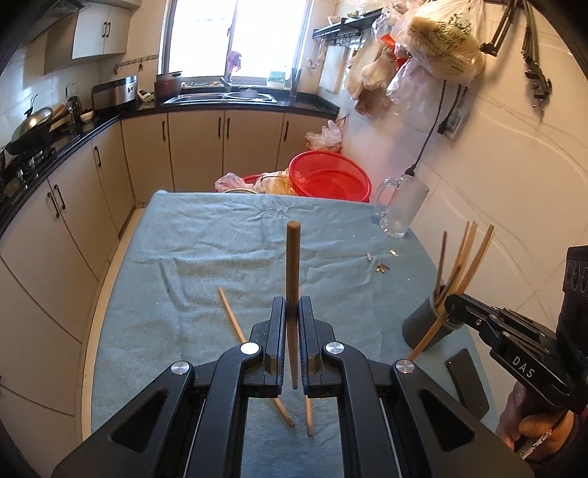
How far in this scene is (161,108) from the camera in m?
1.015

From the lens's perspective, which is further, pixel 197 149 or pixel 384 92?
pixel 197 149

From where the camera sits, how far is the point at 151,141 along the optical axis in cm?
114.2

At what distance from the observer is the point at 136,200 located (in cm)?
142.1

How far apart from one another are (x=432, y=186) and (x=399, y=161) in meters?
0.207

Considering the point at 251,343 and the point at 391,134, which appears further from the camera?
the point at 391,134

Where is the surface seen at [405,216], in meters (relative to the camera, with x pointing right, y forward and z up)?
(0.282, 0.513, 0.072)

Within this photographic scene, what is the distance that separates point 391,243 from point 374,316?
228mm

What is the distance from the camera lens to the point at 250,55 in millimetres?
1313

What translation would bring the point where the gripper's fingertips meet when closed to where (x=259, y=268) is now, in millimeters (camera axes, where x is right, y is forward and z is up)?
(-58, 269, -6)

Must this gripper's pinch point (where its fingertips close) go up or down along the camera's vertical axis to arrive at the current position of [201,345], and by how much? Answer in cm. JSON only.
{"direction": "down", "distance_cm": 10.7}

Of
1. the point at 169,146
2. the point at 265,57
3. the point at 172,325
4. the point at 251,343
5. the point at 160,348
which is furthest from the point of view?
the point at 265,57

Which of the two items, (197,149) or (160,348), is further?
(197,149)

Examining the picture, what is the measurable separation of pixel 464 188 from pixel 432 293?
408 millimetres

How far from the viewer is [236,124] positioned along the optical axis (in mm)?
1213

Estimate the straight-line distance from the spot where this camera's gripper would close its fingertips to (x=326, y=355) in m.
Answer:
0.057

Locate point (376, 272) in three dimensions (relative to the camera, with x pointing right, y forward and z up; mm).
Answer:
(175, 446, -56)

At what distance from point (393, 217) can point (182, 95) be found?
1.707m

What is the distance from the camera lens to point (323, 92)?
1437mm

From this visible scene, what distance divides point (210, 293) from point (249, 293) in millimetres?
66

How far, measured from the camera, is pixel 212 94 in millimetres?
1288

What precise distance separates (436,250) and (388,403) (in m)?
0.702

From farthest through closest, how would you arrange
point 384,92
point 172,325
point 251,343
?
1. point 384,92
2. point 172,325
3. point 251,343

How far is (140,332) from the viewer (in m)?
0.265

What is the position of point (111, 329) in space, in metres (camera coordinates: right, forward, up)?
(-0.282, 0.250, -0.130)

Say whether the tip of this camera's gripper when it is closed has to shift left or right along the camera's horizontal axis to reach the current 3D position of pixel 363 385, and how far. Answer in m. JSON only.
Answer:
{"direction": "right", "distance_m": 0.023}

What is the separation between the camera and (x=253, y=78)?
146.4cm
